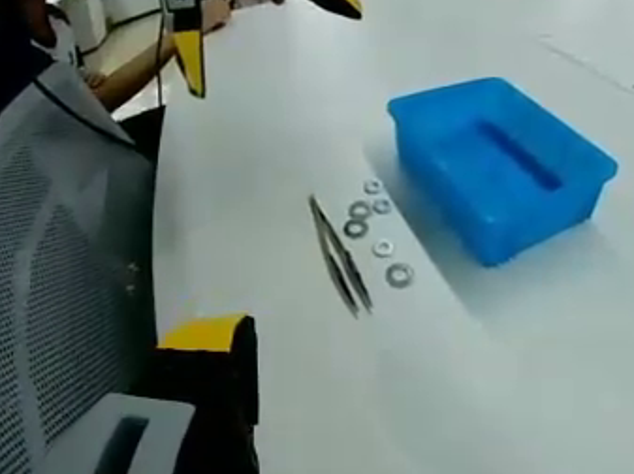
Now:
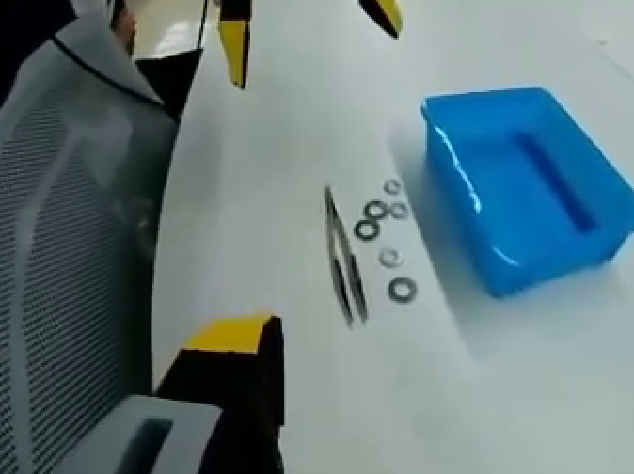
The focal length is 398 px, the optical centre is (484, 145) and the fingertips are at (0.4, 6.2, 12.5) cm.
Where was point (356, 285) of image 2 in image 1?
[355, 277]
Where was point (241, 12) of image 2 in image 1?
[194, 25]
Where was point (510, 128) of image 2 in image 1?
[473, 118]
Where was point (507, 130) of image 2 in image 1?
[470, 120]
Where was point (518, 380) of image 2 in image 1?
[525, 338]
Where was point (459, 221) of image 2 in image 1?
[441, 204]
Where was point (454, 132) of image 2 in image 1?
[422, 127]
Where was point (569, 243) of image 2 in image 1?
[546, 207]
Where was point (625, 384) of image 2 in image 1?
[629, 326]
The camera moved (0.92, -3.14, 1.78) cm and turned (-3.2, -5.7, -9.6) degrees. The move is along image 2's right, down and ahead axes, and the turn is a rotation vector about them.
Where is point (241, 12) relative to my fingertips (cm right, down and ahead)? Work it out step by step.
Same point in image 1: (194, 25)
Lens distortion: too large to triangulate
Depth ≈ 23.2 cm
Right of the camera ≈ -17.1 cm
Down from the camera ≈ -9.4 cm
From the fingertips = (right, down, depth) - fingertips = (-17.1, -9.4, 23.2) - (0.4, 6.2, 12.5) = (-17.5, -15.6, 10.7) cm
Would closing now pinch that exact spot? no
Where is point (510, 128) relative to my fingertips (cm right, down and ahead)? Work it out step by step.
Same point in image 1: (473, 118)
Lens distortion: small
Corrected for the turn = (473, 118) rotated by (3.2, 5.7, 9.6) degrees = (519, 97)
Disparity in y = 97 - 128 = -31 px
Pixels from centre = 97 - 145 = -48 px
Depth = (focal length · move down - pixels from centre · move ahead) / disparity = (398 · (-3.14) - (-48) · 1.78) / (-31) = (-1249.72 - (-85.44)) / (-31) = -1164.28 / (-31) = 37.6 cm
Right of the camera = (x - centre x) · depth / focal length = (510 - 484) · 37.6 / 398 = 2.5 cm
Down from the camera = (y - centre y) · depth / focal length = (128 - 145) · 37.6 / 398 = -1.6 cm
From the fingertips = (right, down, depth) - fingertips = (2.5, -1.6, 37.6) - (0.4, 6.2, 12.5) = (2.1, -7.8, 25.1) cm
Would closing now pinch that exact spot? no
